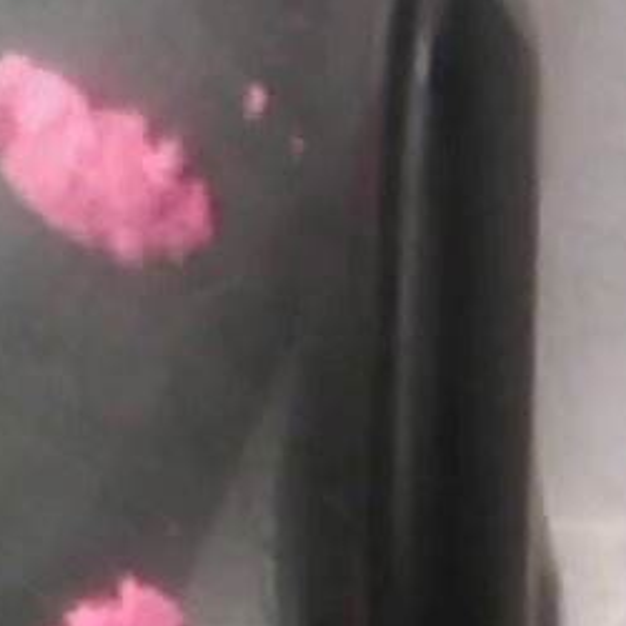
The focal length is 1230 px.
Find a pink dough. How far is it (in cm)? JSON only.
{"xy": [116, 189], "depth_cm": 10.0}
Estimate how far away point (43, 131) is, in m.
0.098
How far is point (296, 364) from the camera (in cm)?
10.8
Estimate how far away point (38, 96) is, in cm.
9.7
